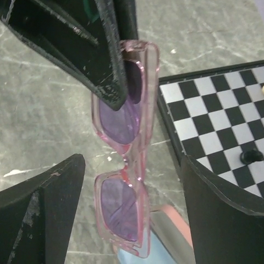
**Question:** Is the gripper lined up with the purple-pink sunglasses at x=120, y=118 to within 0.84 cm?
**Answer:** No

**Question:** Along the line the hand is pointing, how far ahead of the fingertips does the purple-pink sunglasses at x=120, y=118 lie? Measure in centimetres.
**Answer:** 1.8

